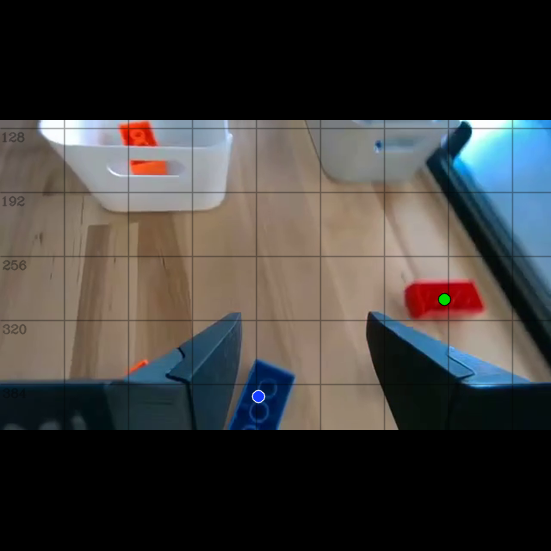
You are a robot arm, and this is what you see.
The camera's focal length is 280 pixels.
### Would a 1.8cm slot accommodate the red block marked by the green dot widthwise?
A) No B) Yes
A

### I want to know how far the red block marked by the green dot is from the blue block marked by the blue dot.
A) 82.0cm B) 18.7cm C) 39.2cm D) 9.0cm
B

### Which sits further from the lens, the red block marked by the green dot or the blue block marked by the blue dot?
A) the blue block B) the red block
B

